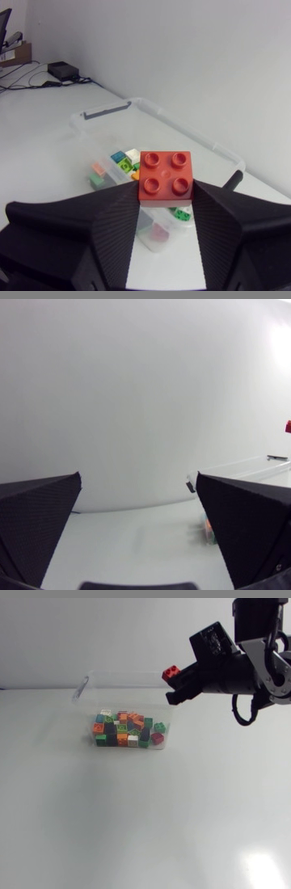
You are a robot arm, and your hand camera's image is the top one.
camera to the red square four-stud duplo brick near (165, 178) distance pls
a) 10.1 cm
b) 20.9 cm
Answer: a)
What's the red square four-stud duplo brick near (165, 178)'s width?
a) 8.2 cm
b) 3.0 cm
c) 5.0 cm
d) 1.8 cm
Answer: b)
